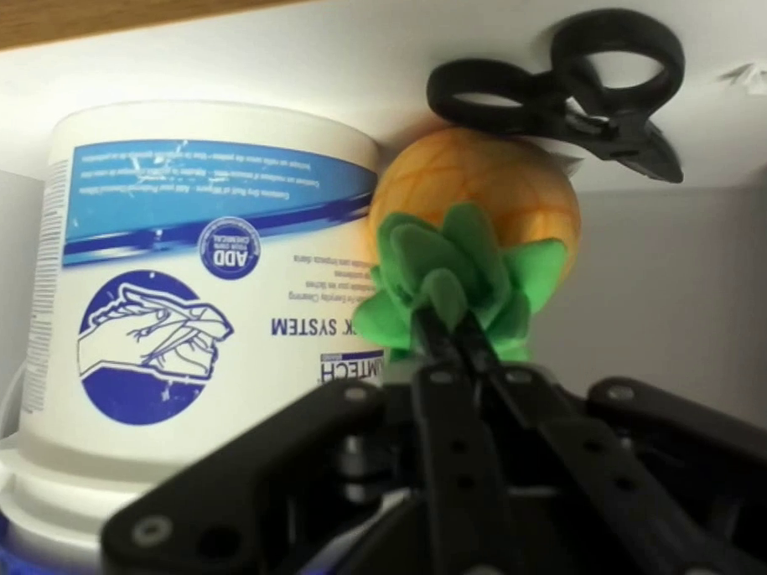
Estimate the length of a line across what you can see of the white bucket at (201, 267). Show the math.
Real span ≈ 13.8 cm
Edges: (33, 312), (365, 377)
Span in the image = √((365 - 33)² + (377 - 312)²) = 338 px
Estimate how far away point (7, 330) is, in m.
0.367
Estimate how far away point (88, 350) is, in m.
0.229
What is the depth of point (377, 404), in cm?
11.9
